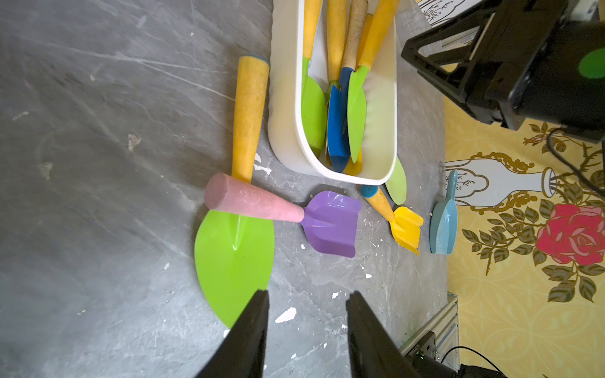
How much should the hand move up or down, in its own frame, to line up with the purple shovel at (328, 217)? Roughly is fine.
Down: 7 cm
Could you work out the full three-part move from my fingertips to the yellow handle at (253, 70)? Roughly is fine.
Left: 4 cm, up: 9 cm, forward: 13 cm
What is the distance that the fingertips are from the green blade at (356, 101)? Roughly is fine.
23 cm
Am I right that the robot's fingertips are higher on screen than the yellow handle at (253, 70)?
No
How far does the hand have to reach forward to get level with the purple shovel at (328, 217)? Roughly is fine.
16 cm
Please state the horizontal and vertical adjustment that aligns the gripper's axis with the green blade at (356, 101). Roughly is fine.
Right: 7 cm, up: 5 cm
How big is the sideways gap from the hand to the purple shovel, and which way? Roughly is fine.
Right: 3 cm
